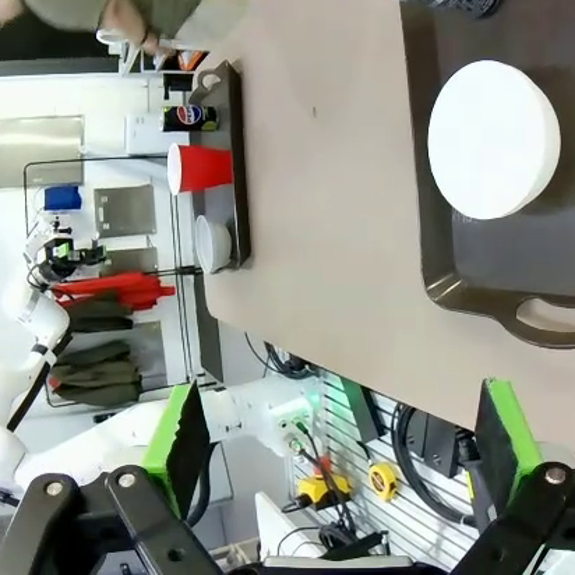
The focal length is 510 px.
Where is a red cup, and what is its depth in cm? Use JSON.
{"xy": [194, 169], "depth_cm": 87.7}
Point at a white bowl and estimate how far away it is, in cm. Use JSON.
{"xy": [491, 124], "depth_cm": 33.5}
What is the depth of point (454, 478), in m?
0.698
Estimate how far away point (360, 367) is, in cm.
62.7
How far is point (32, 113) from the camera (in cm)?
379.5
